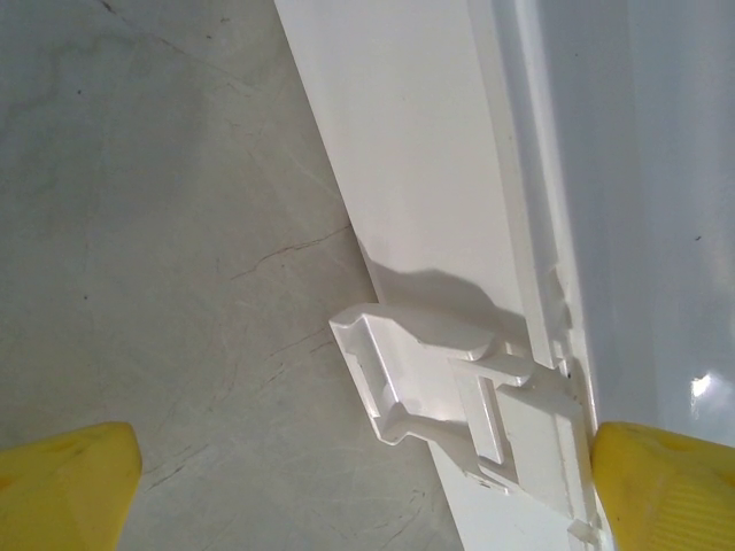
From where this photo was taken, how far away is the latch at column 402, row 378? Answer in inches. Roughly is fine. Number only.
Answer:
5
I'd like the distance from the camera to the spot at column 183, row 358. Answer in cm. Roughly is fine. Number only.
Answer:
11
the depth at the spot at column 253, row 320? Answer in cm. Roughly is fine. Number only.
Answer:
12
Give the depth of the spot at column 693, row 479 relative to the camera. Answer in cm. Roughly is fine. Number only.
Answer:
7
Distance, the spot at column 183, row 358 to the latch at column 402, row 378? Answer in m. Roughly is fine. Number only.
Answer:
0.06
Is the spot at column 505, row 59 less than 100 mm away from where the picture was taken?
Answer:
yes
